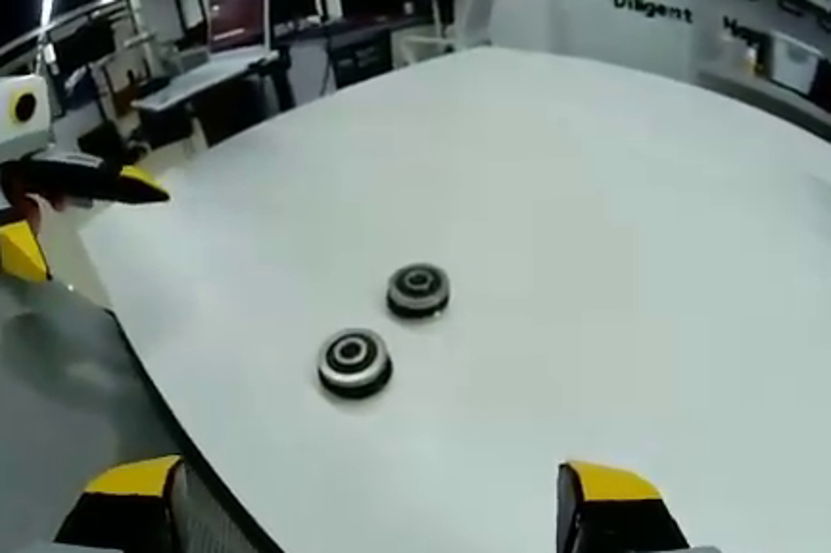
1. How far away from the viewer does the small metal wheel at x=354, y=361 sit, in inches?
That's 9.0 inches.
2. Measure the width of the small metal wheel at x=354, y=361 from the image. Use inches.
Just about 1.6 inches.
